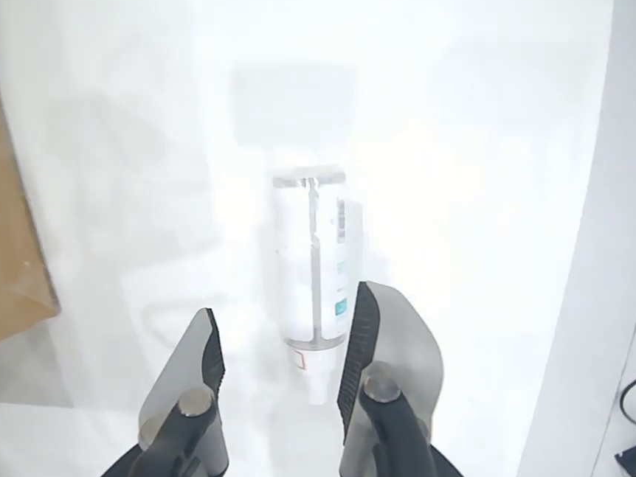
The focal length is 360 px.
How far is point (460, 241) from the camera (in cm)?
20.7
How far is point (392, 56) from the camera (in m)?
0.18
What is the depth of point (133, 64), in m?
0.20
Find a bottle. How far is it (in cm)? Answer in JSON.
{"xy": [310, 194], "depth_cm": 17.5}
